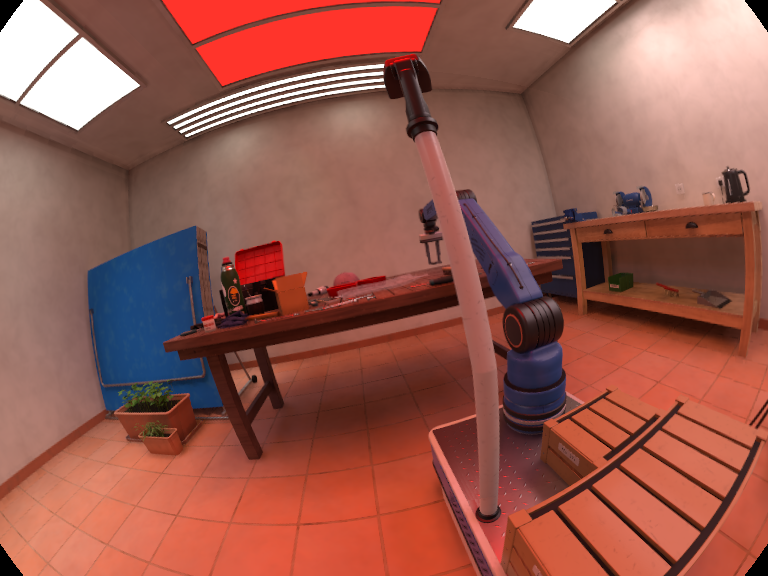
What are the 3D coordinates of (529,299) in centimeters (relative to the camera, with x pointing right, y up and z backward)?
(40.2, -3.2, -69.6)

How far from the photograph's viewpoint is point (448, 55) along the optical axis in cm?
201.3

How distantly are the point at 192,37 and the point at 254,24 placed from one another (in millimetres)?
471

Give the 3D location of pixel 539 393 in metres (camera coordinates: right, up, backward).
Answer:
(0.422, -0.286, -0.636)

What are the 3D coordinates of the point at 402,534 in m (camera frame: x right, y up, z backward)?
(0.060, -0.797, -0.649)

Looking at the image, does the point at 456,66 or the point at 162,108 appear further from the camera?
the point at 456,66

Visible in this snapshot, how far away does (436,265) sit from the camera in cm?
284.4

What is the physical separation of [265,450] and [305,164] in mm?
2556

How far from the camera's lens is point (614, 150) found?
178.2 cm

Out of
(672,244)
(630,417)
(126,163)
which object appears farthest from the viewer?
(126,163)

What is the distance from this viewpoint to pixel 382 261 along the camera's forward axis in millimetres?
2778

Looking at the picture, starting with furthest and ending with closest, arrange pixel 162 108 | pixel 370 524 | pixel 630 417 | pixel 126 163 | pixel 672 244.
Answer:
pixel 126 163 → pixel 162 108 → pixel 672 244 → pixel 370 524 → pixel 630 417

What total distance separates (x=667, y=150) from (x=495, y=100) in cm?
218.7

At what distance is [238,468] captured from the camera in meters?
1.060

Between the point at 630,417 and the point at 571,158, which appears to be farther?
the point at 571,158

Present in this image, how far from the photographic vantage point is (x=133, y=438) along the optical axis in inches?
47.64

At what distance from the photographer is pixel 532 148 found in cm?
286.1

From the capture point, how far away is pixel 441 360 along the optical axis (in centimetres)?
207.8

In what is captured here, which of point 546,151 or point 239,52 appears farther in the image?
point 546,151

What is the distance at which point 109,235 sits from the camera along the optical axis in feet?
6.574

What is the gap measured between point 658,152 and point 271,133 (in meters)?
3.755

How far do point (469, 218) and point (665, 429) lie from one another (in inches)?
33.57

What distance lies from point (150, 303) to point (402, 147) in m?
2.812
